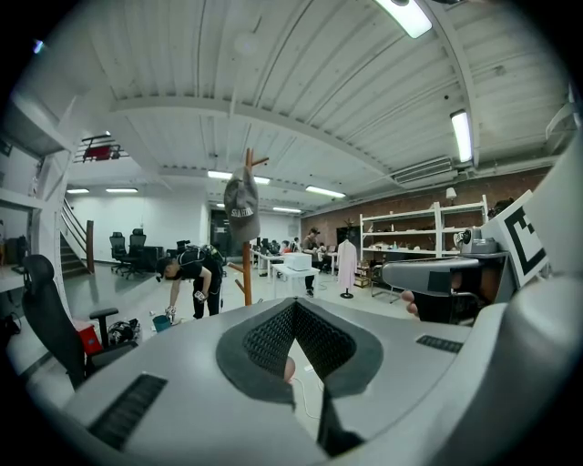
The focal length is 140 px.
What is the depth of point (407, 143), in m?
1.633
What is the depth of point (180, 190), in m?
3.324
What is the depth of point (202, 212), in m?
3.835
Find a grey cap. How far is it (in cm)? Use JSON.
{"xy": [241, 197], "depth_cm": 45.4}
